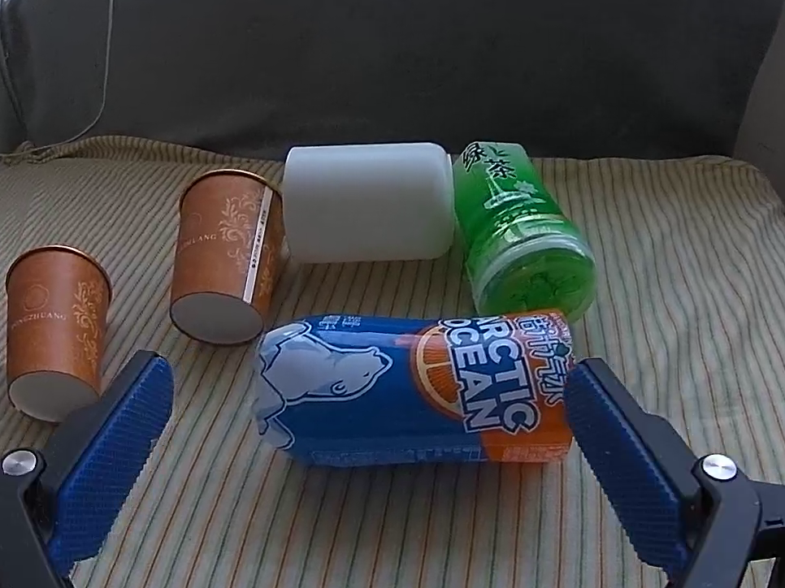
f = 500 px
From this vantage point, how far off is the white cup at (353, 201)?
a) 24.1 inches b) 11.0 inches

b

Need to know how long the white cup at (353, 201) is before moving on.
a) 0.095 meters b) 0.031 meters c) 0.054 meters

a

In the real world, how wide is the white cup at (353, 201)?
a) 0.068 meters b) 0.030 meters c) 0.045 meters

a

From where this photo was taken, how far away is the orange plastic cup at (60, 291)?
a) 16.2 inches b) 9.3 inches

b

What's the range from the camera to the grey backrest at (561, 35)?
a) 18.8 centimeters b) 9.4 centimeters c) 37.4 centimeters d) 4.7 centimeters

c

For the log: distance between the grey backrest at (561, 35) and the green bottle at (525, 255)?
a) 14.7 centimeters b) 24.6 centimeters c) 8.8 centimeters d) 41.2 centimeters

b

